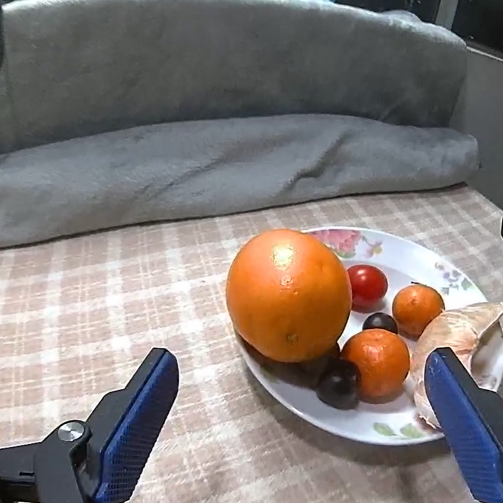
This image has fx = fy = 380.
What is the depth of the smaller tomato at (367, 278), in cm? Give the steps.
Physical size ≈ 2.8 cm
Edges: (364, 264), (373, 303)
Size in pixels = √((373 − 364)² + (303 − 264)²) = 40 px
Depth = focal length × physical size / size in pixels = 380 × 2.8 / 40 = 26.6 cm
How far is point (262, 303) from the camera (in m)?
0.167
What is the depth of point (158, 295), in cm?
25.5
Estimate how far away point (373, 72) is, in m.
0.390
